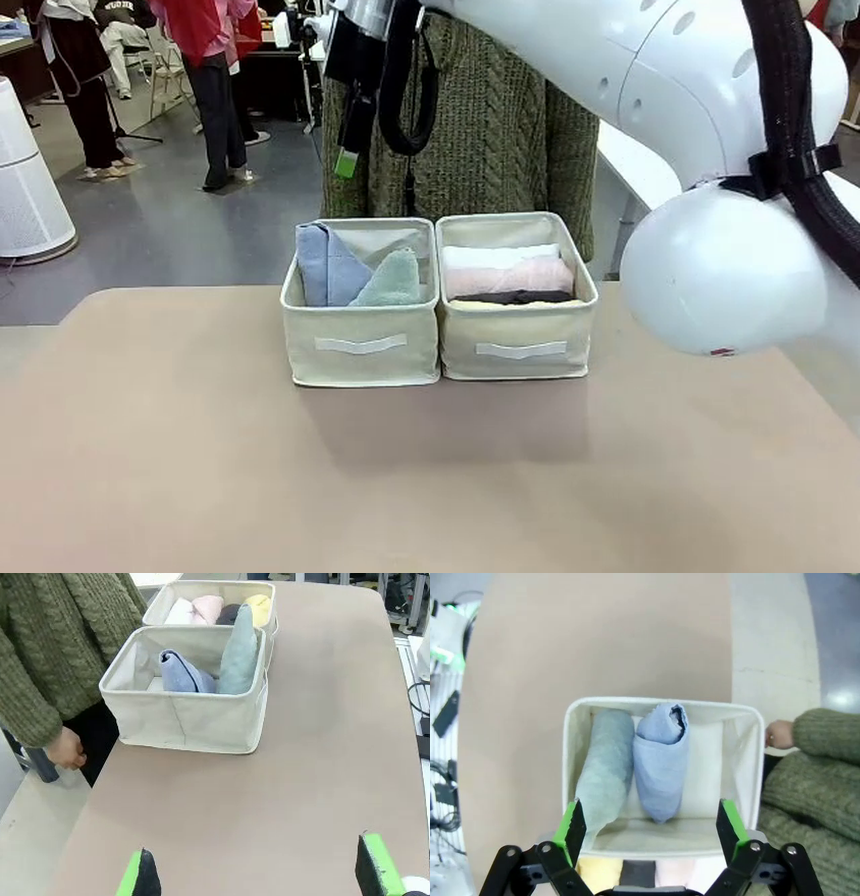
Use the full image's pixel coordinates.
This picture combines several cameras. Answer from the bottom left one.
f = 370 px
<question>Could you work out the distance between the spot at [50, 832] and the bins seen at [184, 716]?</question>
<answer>131.4 cm</answer>
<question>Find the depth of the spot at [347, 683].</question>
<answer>78.2 cm</answer>
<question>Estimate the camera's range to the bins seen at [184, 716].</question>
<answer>63.1 cm</answer>
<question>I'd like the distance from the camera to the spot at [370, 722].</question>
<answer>69.9 cm</answer>
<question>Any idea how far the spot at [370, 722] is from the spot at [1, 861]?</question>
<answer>169.0 cm</answer>
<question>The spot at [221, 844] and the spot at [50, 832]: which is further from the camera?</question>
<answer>The spot at [50, 832]</answer>
